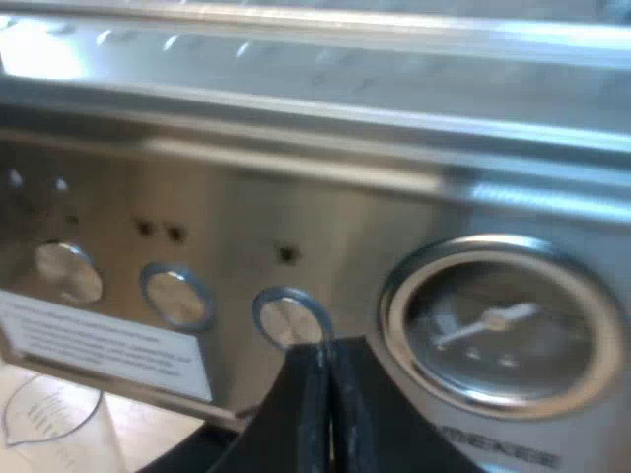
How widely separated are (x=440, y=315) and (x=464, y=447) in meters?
0.038

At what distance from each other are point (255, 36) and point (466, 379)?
0.286ft

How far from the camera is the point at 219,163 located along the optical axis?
0.117m

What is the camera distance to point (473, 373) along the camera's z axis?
0.130 metres

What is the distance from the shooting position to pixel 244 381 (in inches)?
6.17

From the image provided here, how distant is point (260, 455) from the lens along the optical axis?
0.072 metres

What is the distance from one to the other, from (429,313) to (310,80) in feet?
0.173

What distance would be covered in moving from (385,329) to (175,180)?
0.054 meters

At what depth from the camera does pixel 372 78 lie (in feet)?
0.372

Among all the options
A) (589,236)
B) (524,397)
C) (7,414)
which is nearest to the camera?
(589,236)

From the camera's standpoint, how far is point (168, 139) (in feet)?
0.386

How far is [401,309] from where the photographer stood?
0.124 m

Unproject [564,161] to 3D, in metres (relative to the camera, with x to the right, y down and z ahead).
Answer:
(0.038, -0.014, 0.096)

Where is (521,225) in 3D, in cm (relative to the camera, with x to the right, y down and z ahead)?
(3.4, -0.4, 10.3)

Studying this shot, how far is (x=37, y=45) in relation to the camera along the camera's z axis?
13.6cm

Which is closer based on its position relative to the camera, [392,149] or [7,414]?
[392,149]

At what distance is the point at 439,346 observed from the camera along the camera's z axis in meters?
0.129

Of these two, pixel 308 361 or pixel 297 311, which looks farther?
pixel 297 311

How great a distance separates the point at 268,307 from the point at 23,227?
66 millimetres

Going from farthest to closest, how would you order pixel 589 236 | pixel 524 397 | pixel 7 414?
1. pixel 7 414
2. pixel 524 397
3. pixel 589 236

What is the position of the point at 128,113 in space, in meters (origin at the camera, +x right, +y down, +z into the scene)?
(-0.038, -0.026, 0.118)

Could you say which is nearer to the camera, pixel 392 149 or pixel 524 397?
pixel 392 149
